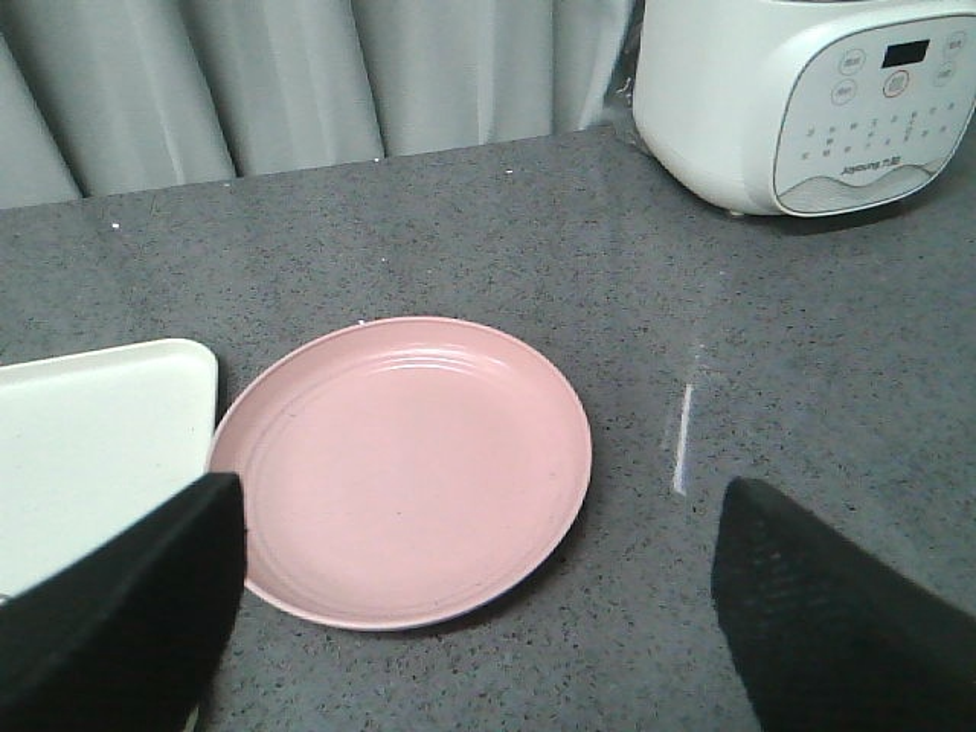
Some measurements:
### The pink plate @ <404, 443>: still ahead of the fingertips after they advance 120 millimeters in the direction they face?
yes

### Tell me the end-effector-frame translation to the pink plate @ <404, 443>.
43 millimeters to the left, 134 millimeters down and 273 millimeters forward

